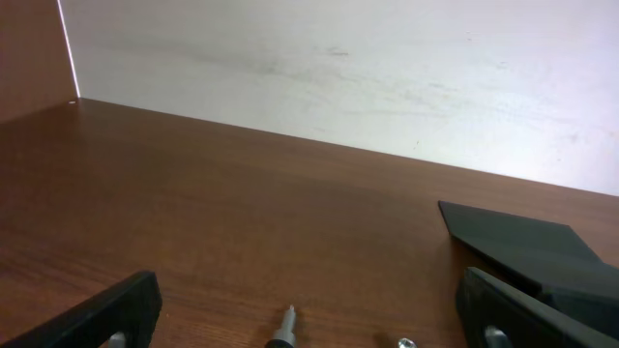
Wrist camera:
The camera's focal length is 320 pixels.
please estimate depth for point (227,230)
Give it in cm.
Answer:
approx. 36.8 centimeters
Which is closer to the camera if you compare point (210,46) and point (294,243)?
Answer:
point (294,243)
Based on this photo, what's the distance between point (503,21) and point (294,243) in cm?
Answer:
approx. 48.2 centimeters
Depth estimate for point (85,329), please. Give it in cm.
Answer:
approx. 6.5 centimeters
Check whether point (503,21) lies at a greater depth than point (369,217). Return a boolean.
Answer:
true
